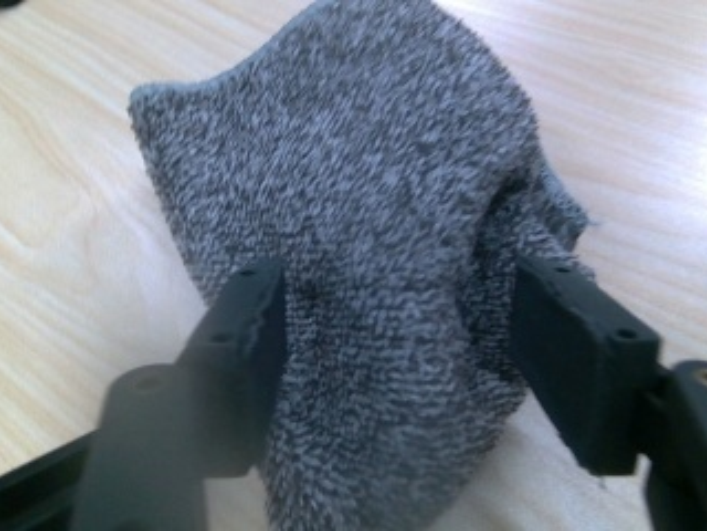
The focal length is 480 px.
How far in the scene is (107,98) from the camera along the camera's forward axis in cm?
20.3

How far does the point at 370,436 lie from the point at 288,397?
0.057 ft

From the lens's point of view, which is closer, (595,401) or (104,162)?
(595,401)

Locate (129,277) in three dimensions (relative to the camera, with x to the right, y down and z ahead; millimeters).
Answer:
(-72, 4, 155)

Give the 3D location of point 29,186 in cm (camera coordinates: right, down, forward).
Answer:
(-12.1, -2.9, 17.9)

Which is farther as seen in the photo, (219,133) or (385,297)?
(219,133)

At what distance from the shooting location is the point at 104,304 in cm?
15.0

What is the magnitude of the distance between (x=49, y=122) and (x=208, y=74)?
6.8 centimetres

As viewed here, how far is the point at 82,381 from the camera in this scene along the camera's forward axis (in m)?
0.14

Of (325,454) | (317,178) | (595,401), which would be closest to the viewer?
(595,401)

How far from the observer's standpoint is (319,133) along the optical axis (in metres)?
0.12

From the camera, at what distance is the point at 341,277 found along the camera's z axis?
4.03 inches

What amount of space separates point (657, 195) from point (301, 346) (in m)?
0.13

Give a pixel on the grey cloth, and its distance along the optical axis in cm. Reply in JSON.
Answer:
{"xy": [365, 209], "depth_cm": 10.6}

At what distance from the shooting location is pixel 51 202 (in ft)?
0.57

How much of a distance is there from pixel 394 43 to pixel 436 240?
0.207 feet

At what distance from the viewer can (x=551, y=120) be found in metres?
0.18

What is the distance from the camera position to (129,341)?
143 millimetres
